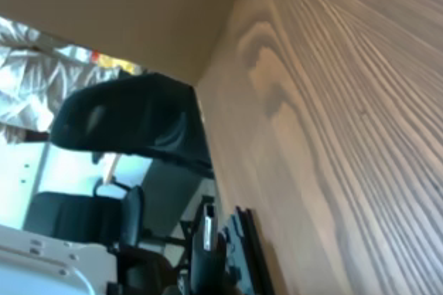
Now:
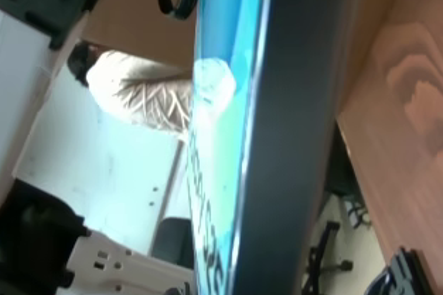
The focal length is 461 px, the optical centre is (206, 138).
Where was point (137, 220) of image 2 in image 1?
[8, 197]
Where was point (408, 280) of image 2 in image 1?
[240, 237]
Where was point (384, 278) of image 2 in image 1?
[222, 236]
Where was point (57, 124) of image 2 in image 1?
out of view
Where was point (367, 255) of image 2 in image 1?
hidden
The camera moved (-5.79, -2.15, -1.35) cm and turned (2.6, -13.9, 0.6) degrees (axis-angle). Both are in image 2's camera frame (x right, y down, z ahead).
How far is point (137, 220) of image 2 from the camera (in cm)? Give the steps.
In image 1: (8, 197)
Lens distortion: small
Without the rotation = (8, 197) rotated by (-2.6, 13.9, -0.6) degrees = (130, 215)
Shift in x = 130 − 137 = -7 px, too small to triangulate
Estimated depth ≈ 331.1 cm
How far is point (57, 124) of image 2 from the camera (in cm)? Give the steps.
In image 1: out of view, so can't triangulate
Estimated depth ≈ 311.3 cm
